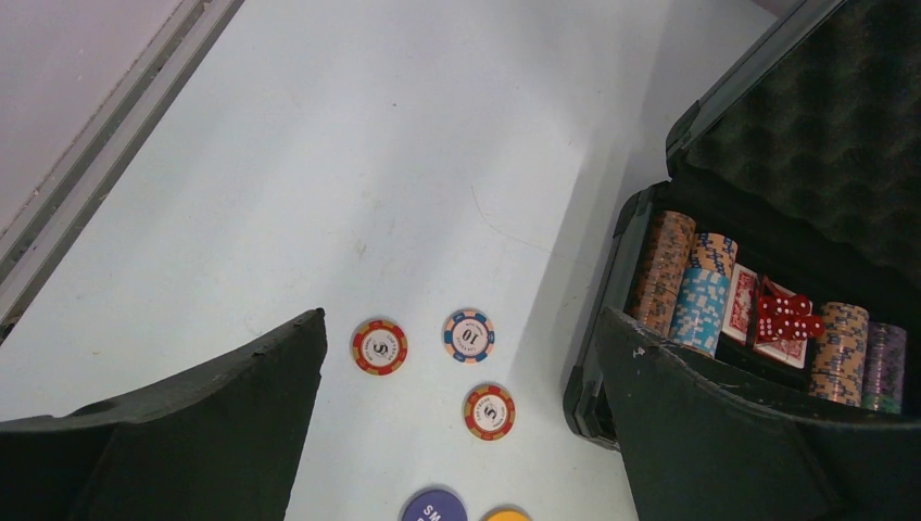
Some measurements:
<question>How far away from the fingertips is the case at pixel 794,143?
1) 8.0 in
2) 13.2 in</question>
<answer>2</answer>
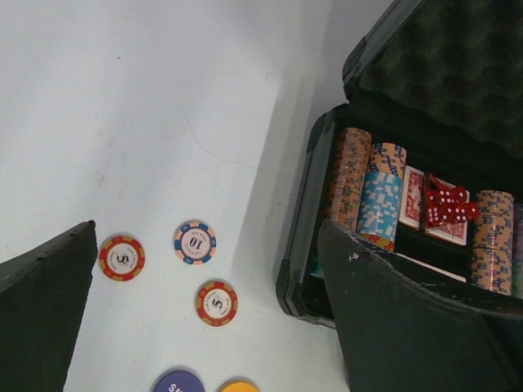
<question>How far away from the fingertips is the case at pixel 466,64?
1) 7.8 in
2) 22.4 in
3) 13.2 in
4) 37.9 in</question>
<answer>3</answer>
